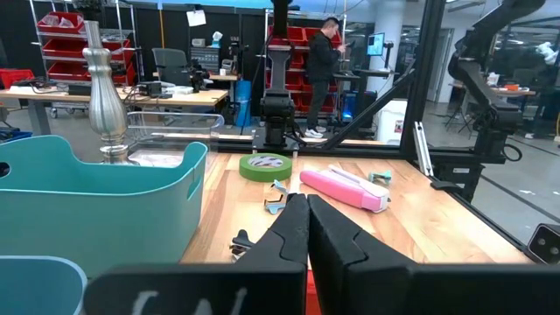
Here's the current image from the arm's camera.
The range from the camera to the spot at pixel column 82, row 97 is 196.8 cm.
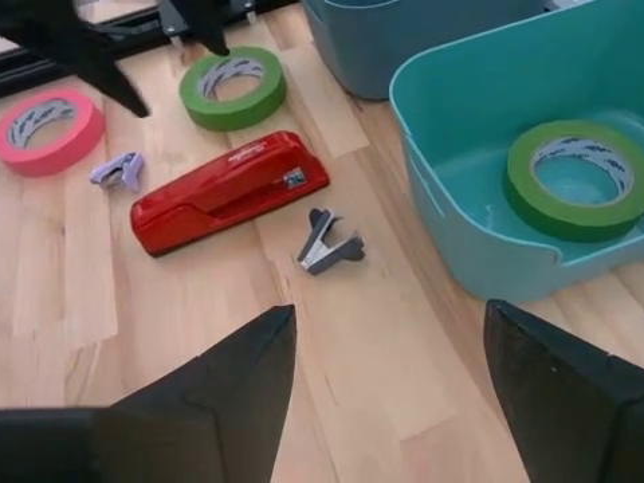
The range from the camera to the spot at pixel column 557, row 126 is 38.7 cm.
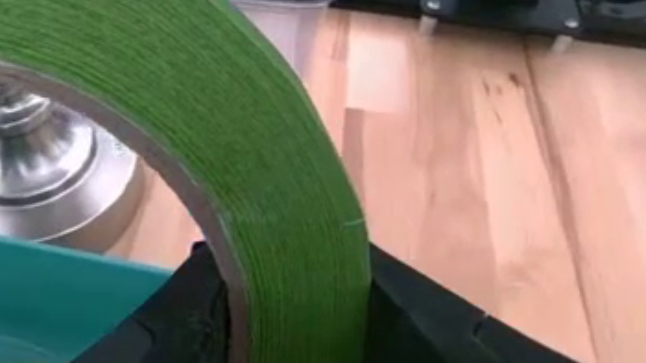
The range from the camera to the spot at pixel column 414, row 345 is 7.7 cm.
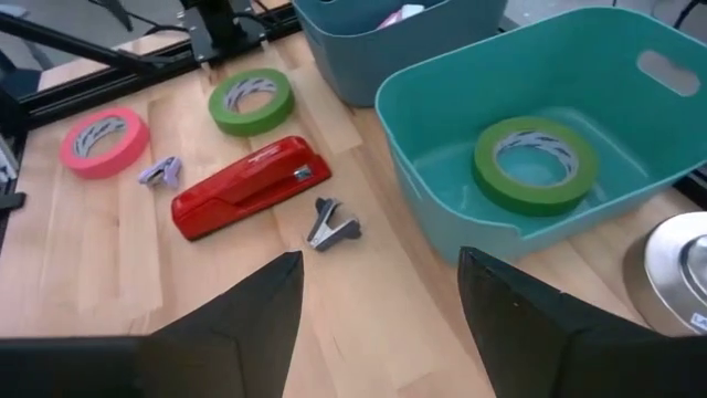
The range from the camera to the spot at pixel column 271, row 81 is 52.7 cm.
